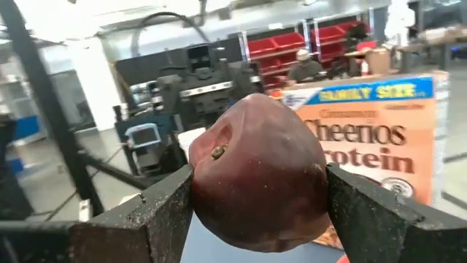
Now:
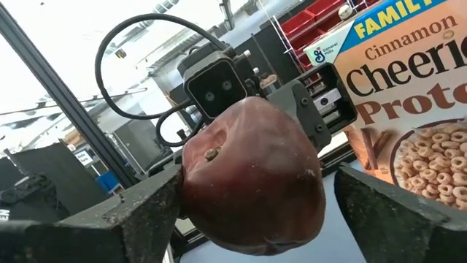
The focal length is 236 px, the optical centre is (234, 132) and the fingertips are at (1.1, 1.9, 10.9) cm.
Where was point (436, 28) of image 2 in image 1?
[365, 114]
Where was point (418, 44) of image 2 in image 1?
[352, 119]
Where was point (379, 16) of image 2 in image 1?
[336, 92]
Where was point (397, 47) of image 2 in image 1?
[340, 116]
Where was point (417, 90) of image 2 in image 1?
[342, 148]
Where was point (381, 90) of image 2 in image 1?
[322, 140]
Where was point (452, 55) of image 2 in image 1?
[367, 134]
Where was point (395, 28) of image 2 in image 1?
[342, 104]
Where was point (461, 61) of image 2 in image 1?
[371, 139]
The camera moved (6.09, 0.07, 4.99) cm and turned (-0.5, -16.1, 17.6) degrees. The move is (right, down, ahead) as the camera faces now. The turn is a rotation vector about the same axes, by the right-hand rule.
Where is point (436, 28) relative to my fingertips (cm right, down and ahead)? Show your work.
In image 1: (365, 114)
Lens distortion: small
Without the rotation = (365, 114) rotated by (0.5, 16.1, -17.6) degrees = (454, 48)
Parallax in y = 48 - 28 = 20 px
Pixels from centre = 48 - 132 = -84 px
Depth = (focal length * move down - pixels from centre * move ahead) / parallax = (236 * 0.07 - (-84) * 4.99) / 20 = (16.52 - (-419.16)) / 20 = 435.68 / 20 = 21.8 cm
Right of the camera: about 18.9 cm
Down from the camera: about -9.8 cm
Offset = (right, down, depth) - fingertips = (18.9, -9.8, 21.8) - (1.1, 1.9, 10.9) = (17.8, -11.7, 10.9) cm
Between the fingers? no
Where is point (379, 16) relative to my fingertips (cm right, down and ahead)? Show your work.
In image 1: (336, 92)
Lens distortion: small
Without the rotation = (336, 92) rotated by (0.5, 16.1, -17.6) degrees = (405, 37)
Parallax in x = 405 - 379 = 26 px
Pixels from centre = 405 - 234 = 171 px
Depth = (focal length * move right - pixels from centre * move ahead) / parallax = (236 * 6.09 - 171 * 4.99) / 26 = (1437.24 - 853.29) / 26 = 583.95 / 26 = 22.5 cm
Right of the camera: about 13.9 cm
Down from the camera: about -11.2 cm
Offset = (right, down, depth) - fingertips = (13.9, -11.2, 22.5) - (1.1, 1.9, 10.9) = (12.8, -13.1, 11.6) cm
Between the fingers? no
